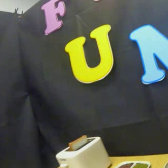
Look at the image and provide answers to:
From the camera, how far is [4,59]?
1.124m

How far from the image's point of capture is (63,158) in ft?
1.871

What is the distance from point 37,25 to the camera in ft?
3.907

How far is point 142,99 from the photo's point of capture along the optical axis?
2.455 feet

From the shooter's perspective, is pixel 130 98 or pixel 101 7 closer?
pixel 130 98

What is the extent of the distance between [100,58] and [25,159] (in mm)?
841

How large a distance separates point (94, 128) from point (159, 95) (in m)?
0.402

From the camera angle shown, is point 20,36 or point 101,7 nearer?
point 101,7

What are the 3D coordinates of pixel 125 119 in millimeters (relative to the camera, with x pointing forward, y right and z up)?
(799, 193, -197)

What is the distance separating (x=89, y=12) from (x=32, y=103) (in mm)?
766

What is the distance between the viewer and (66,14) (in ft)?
3.401

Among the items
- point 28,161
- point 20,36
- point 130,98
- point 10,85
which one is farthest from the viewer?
point 20,36

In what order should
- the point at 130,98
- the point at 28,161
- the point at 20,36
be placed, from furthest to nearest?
the point at 20,36
the point at 28,161
the point at 130,98

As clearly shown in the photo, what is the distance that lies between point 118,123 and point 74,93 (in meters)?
0.315

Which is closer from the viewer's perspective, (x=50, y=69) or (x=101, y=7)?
(x=101, y=7)

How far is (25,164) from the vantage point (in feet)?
3.163

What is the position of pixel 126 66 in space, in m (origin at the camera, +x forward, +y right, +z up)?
(0.797, 0.194, 0.095)

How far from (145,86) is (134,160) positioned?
401 mm

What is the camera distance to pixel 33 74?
46.58 inches

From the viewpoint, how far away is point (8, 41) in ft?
3.860

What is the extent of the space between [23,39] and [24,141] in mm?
839

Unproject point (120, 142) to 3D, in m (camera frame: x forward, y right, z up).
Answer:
(0.814, 0.171, -0.341)

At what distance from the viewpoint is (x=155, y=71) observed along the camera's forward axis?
712mm
